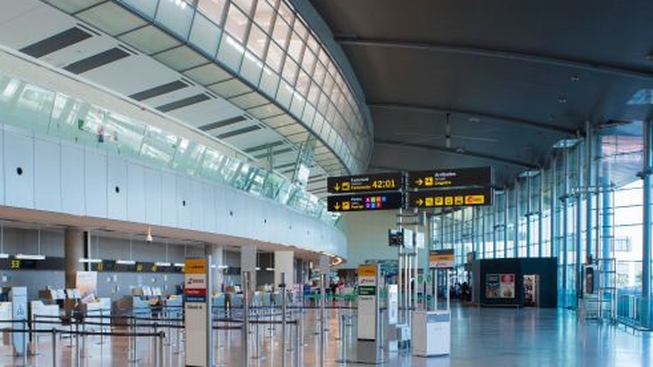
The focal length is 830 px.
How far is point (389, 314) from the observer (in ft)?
61.2

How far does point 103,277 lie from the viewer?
108ft

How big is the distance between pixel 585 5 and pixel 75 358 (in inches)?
563

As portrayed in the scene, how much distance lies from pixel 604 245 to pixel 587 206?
1.97m

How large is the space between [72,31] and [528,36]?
1245cm

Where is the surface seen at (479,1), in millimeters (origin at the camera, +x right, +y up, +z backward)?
(3809, 4530, -20854)

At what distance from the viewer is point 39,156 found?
63.3ft

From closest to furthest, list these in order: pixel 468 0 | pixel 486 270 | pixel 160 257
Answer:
pixel 468 0 < pixel 160 257 < pixel 486 270

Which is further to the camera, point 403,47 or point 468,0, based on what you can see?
point 403,47

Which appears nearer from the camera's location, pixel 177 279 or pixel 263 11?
pixel 263 11

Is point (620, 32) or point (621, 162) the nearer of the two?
point (620, 32)

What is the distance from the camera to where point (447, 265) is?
21.1m

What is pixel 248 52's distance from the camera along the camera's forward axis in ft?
72.3

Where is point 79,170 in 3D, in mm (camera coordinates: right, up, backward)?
(-6350, 322, -21019)

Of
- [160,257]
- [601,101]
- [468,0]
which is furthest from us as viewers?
[160,257]

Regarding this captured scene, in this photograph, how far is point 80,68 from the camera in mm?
22155

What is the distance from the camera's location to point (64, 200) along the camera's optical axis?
2041cm

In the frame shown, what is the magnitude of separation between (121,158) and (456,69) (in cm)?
1175

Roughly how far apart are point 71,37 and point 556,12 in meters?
12.0

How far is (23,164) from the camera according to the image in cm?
1868

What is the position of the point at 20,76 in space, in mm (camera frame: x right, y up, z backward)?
(-8455, 2959, -22502)

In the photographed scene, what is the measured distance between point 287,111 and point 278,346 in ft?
28.2

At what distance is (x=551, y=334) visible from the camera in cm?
2548
